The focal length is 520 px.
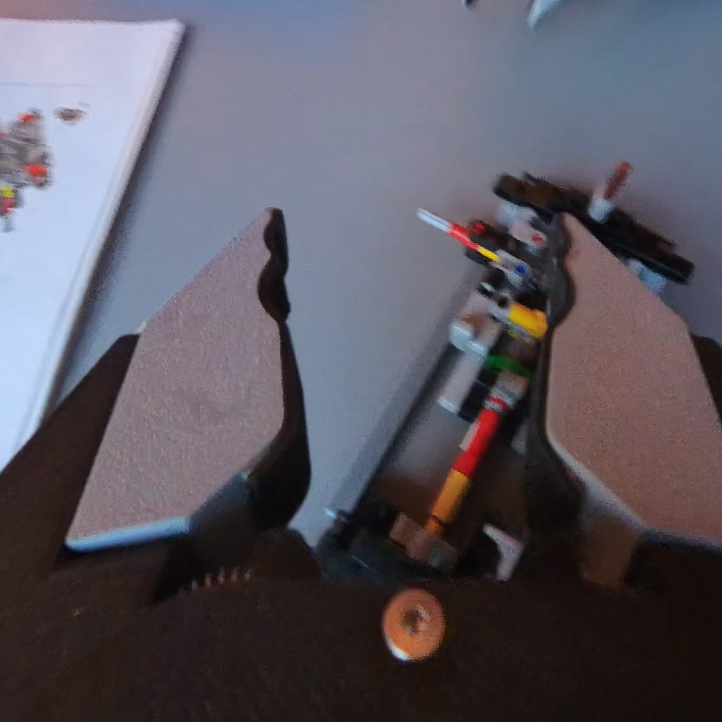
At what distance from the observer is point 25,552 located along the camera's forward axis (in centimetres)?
6.9

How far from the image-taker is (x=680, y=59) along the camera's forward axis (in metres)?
0.243

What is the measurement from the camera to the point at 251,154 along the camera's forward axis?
263 millimetres

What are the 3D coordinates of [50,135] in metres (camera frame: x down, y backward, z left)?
(-0.122, -0.277, 0.163)

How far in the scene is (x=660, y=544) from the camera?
0.062 metres

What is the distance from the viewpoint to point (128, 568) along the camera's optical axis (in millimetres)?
67

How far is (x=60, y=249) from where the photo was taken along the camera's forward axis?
25.7cm

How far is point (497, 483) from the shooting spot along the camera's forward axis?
0.681 feet

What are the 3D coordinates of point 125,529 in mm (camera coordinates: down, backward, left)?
(19, -70, 27)

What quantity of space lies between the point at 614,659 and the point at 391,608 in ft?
0.069

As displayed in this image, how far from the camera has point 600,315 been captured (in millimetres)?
90

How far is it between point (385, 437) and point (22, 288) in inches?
7.04

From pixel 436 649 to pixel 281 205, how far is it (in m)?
0.229

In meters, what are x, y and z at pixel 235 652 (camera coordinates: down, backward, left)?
(0.026, -0.056, 0.011)

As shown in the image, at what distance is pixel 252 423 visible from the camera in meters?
0.079
